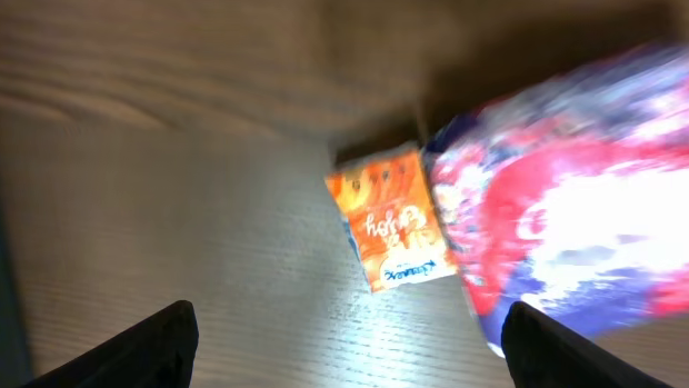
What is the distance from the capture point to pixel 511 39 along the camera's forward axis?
18.9cm

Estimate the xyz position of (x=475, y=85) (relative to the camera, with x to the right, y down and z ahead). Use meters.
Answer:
(0.072, -0.060, 0.197)

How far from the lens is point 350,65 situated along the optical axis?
200 millimetres

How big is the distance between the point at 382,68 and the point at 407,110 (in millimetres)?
27

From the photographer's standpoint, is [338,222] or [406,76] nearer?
[406,76]

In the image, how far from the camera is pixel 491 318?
0.18 m

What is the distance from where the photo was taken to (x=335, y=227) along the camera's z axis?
0.23 m

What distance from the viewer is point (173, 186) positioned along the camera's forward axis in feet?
0.75

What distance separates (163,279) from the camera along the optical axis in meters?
0.25

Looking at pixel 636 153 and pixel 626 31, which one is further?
pixel 626 31

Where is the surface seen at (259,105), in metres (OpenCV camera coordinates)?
(-0.049, -0.052, 0.211)

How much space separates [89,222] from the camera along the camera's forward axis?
242 millimetres

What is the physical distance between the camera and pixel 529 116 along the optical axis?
0.489ft

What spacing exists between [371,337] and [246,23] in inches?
8.35

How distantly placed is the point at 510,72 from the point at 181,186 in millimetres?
206

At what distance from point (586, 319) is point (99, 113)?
29.1cm

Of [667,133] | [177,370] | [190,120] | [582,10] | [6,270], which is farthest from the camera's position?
[6,270]

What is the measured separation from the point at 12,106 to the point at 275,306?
0.679 ft

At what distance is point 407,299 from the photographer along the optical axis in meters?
0.24

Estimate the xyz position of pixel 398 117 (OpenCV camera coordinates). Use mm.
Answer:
(31, -44, 206)

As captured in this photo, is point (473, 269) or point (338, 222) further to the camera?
point (338, 222)

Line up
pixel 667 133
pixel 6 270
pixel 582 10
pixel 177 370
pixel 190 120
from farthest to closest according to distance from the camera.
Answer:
1. pixel 6 270
2. pixel 190 120
3. pixel 582 10
4. pixel 667 133
5. pixel 177 370

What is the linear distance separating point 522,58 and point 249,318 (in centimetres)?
23.6
